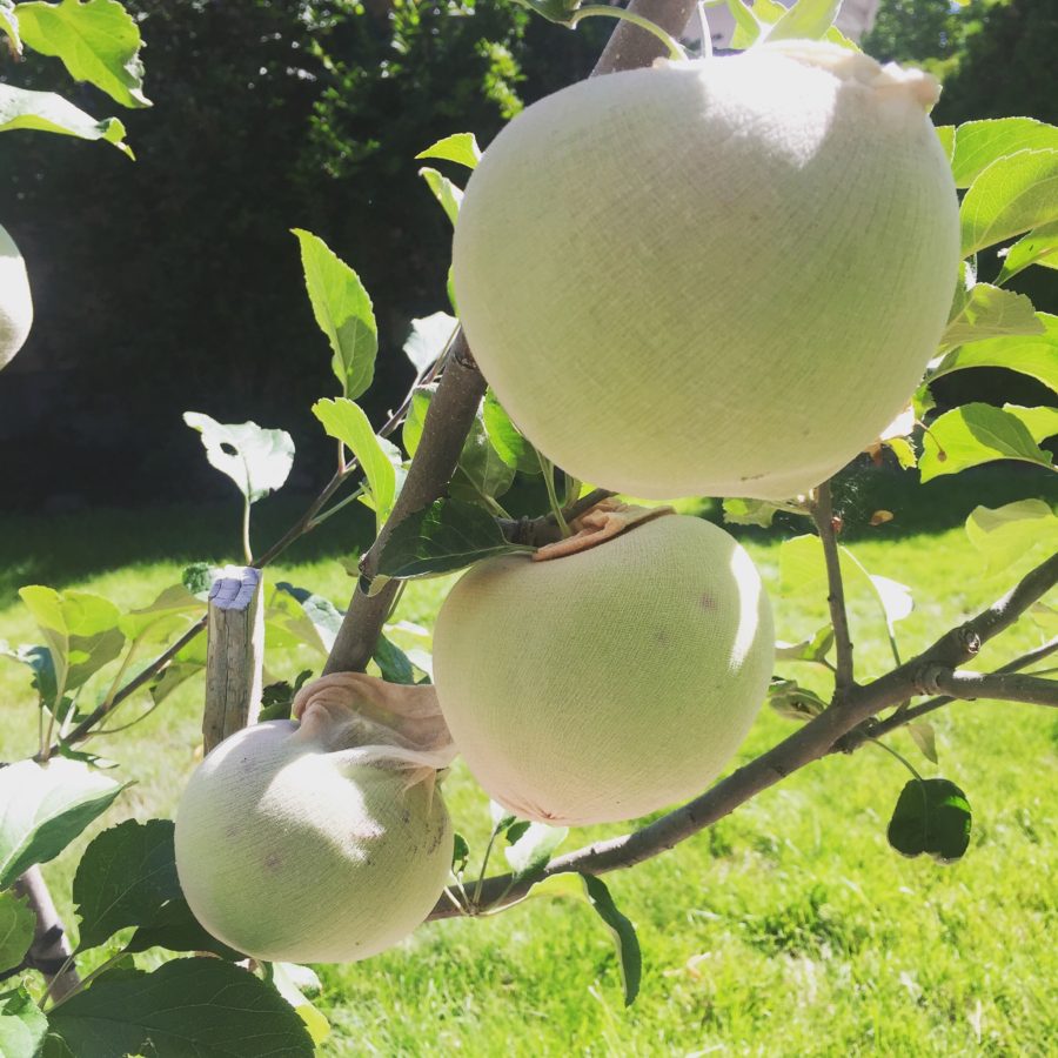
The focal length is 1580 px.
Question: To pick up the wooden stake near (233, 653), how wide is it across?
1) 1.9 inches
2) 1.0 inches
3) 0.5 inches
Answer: 2)

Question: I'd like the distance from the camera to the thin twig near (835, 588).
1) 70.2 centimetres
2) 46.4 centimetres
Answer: 1)

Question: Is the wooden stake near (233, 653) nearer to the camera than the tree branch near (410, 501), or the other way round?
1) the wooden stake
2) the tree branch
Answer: 2)

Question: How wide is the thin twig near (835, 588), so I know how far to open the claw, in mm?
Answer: 7 millimetres.

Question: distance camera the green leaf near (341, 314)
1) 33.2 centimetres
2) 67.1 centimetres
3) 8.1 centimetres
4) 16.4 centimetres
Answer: 2)

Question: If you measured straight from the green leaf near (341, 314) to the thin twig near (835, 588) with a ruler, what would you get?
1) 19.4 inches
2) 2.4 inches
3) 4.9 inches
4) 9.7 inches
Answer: 4)

